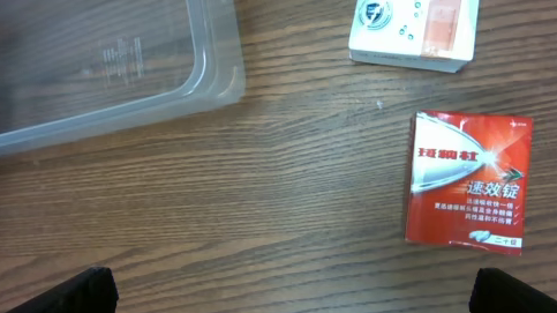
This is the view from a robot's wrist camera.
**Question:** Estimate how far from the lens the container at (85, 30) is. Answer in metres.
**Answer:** ~0.340 metres

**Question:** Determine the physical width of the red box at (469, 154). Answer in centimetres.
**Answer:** ~6.9 centimetres

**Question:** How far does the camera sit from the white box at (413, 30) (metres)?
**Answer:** ~0.238 metres

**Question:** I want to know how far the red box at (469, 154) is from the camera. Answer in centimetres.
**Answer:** ~23.6 centimetres

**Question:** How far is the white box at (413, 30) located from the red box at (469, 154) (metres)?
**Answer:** ~0.086 metres

